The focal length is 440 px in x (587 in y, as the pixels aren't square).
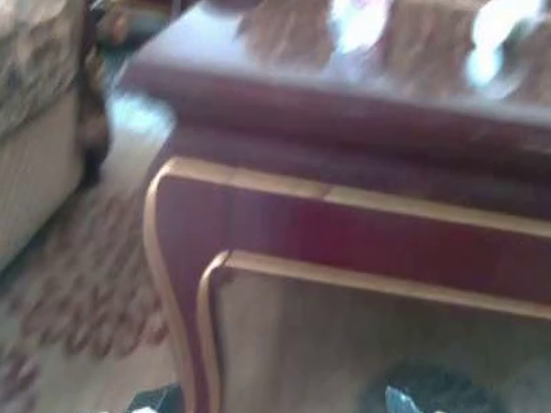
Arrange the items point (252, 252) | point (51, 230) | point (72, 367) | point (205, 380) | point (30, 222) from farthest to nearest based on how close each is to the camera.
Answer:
point (51, 230), point (30, 222), point (72, 367), point (205, 380), point (252, 252)

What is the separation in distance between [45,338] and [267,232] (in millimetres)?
610

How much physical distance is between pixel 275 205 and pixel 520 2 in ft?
1.71

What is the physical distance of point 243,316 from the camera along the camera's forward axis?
103.0 cm

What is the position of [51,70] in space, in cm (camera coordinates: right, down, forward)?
(-50.8, -23.1, 99.4)

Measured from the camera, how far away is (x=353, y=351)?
38.87 inches

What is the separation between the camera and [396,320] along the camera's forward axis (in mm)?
1078

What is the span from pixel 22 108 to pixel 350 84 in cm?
73.0

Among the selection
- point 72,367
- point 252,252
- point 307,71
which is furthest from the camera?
point 72,367

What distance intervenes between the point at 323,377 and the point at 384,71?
1.762 ft

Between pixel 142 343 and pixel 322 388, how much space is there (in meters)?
0.40

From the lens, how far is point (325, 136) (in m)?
0.52

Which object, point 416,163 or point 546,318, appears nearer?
point 416,163

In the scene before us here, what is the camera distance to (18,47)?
2.840 feet

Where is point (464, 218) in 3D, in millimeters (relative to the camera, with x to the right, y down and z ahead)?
(237, 12, 559)

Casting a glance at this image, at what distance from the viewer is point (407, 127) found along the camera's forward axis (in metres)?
0.49

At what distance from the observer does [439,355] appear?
1.01m

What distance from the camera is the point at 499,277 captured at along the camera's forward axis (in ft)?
1.92

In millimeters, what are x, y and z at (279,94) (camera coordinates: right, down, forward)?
(4, -92, 493)

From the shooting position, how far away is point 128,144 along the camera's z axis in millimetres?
1632

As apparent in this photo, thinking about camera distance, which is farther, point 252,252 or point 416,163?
point 252,252

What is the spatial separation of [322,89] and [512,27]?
46.4 cm

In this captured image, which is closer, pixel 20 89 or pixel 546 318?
pixel 546 318
